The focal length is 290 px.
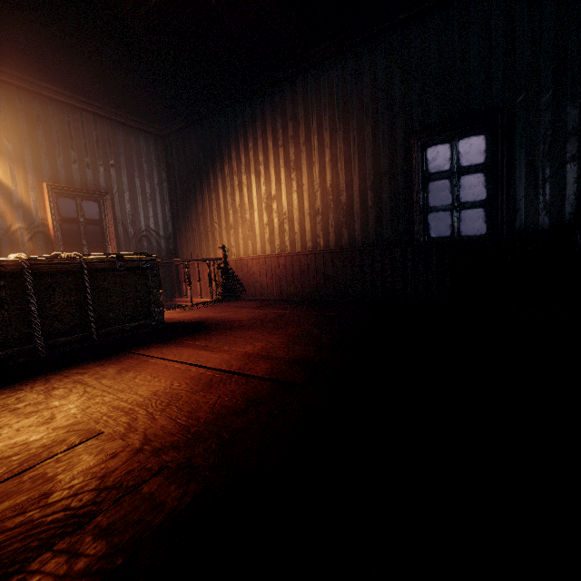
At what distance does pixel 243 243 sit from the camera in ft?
19.2

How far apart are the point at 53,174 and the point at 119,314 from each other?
363 cm

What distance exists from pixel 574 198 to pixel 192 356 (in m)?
4.30

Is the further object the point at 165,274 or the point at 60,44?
the point at 165,274

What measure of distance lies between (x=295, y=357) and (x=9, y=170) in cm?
558

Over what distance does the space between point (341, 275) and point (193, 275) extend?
12.0 feet

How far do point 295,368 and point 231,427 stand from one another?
2.17ft

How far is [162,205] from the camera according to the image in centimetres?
675

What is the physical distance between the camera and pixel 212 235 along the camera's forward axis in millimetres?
6297

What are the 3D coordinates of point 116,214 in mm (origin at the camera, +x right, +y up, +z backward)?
(-3532, 1540, -5902)

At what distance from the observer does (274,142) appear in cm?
518

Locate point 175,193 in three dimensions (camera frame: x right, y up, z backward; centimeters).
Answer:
(-268, 226, -679)

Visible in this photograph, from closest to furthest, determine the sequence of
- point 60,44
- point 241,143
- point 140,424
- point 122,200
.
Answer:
point 140,424 → point 60,44 → point 241,143 → point 122,200

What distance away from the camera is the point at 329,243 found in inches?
191

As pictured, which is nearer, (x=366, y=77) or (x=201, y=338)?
(x=201, y=338)

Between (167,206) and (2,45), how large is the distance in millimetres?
3351

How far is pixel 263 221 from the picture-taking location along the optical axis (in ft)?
18.1

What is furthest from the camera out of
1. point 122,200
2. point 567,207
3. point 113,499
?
point 122,200

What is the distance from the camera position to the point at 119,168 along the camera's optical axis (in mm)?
5949

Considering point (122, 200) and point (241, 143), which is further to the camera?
point (122, 200)

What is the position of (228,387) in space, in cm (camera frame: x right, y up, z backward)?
(-37, -57, -172)

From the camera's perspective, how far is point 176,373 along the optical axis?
2.00 meters

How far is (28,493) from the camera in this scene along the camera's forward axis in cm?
98
